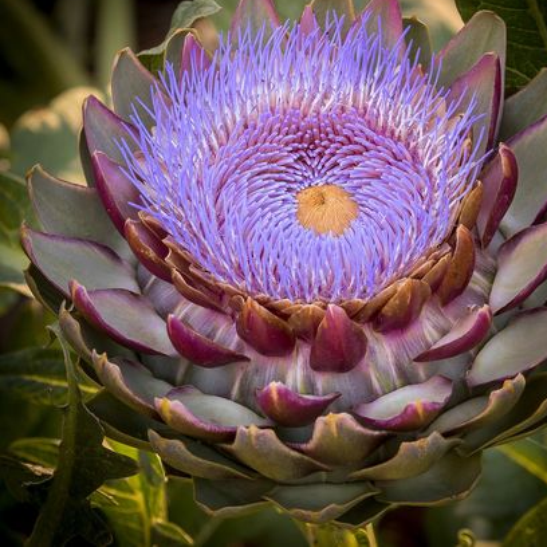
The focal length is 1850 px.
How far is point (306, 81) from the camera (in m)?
0.48
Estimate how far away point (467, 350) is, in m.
0.44
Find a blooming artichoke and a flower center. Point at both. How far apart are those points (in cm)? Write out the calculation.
Blooming artichoke: at (325, 255), depth: about 45.3 cm
Flower center: at (326, 209), depth: about 46.7 cm
Difference across the image: about 1.1 cm
Depth difference = 46.7 - 45.3 = 1.4 cm
Total distance = sqrt(difference across the image^2 + depth difference^2) = sqrt(1.1^2 + 1.4^2) = 1.8 cm
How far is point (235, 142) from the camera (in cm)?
47.7
